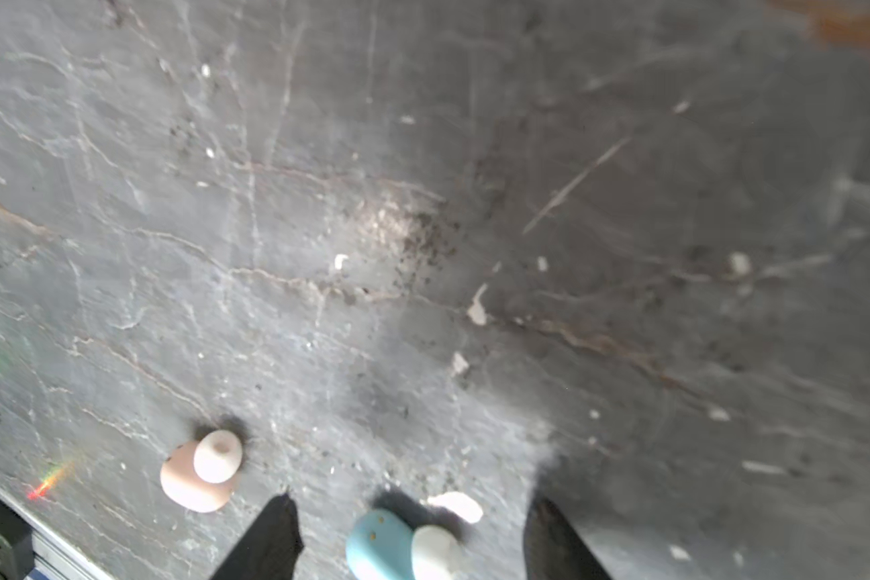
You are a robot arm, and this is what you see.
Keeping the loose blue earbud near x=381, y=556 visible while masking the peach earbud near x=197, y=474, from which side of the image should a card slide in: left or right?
Left.
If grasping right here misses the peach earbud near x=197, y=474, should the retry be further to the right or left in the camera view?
Left.
